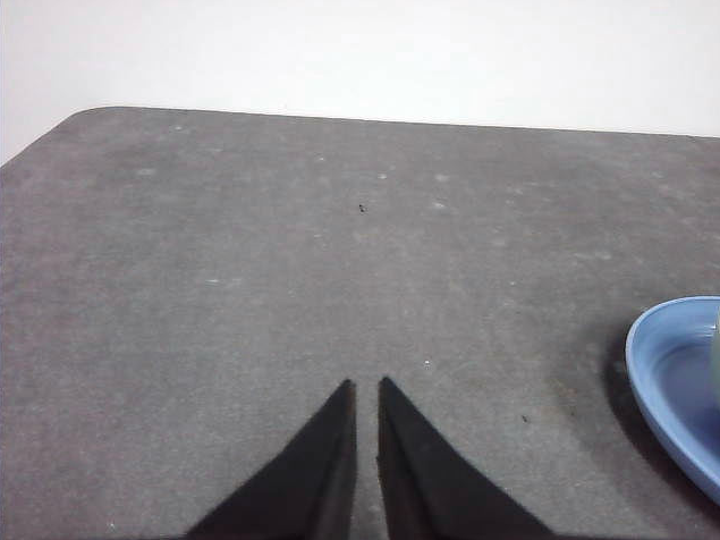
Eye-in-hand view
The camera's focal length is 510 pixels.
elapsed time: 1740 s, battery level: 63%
Estimate how far from the lens the plate at (677, 385) is. In cm, please. Return JSON.
Answer: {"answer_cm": 30.3}
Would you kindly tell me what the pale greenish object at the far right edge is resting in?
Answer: It appears to be resting in the blue dish.
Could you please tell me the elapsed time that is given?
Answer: The elapsed time is 1740 s.
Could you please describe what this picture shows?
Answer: The picture shows a mostly bare dark grey surface in front of a white background, with a blue dish partly visible at the right edge and two dark gripper fingers at the bottom.
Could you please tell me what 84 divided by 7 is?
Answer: It is 12.
Find the distance between the surface at (261, 171) and the plate at (677, 385). In cm, please. Return JSON.
Answer: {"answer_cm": 40.1}
